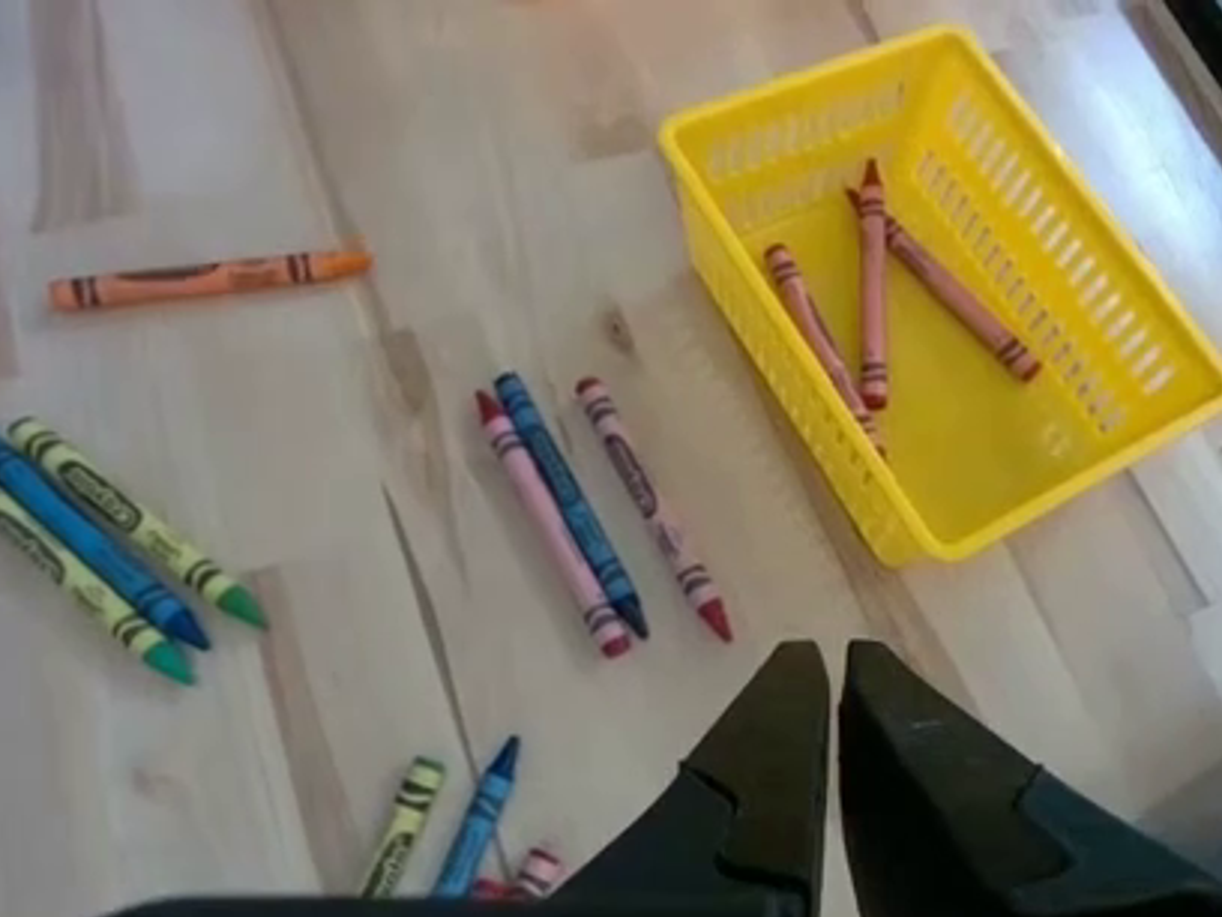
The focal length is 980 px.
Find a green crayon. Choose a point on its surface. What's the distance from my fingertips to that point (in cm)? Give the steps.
Where the fingertips would meet: pixel (848, 698), depth ~ 10.9 cm
Green crayon: pixel (118, 510), depth ~ 26.7 cm
Ahead = object depth - fingertip depth = 26.7 - 10.9 = 15.8 cm
Right of the fingertips ~ -18.6 cm
Down from the fingertips ~ -2.4 cm
Distance = sqrt(ahead**2 + right**2 + down**2) = sqrt(15.8**2 + (-18.6)**2 + (-2.4)**2) = 24.5 cm
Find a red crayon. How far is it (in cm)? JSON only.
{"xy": [956, 298], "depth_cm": 33.1}
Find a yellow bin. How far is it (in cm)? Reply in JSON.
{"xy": [1004, 445], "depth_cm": 32.2}
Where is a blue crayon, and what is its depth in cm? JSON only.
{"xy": [4, 465], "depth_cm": 26.6}
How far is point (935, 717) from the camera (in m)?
0.085
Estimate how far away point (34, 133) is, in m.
0.311
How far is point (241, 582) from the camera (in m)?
0.272
